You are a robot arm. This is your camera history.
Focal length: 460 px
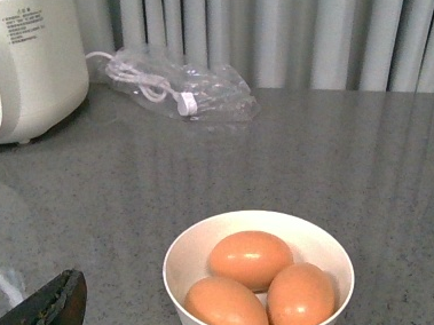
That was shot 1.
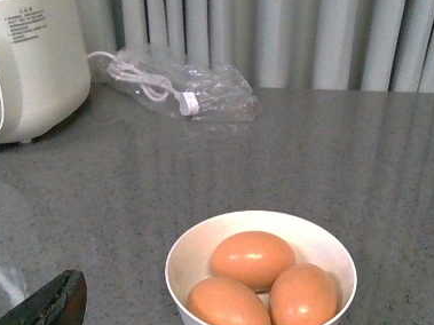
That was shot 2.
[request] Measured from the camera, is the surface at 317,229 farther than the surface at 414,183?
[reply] nope
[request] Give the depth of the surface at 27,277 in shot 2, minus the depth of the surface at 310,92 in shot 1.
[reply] -38.0 cm
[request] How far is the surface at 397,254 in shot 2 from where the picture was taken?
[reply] about 36.8 cm
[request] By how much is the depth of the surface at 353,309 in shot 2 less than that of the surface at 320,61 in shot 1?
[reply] 42.5 cm
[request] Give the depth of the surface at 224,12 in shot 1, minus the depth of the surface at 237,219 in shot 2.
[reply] 36.4 cm
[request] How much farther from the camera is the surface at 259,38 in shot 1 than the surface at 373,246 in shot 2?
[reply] 35.6 cm
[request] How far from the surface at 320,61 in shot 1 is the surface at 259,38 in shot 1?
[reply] about 10.5 cm
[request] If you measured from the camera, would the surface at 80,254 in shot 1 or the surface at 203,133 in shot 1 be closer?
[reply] the surface at 80,254 in shot 1
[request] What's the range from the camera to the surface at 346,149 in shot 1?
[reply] about 54.5 cm
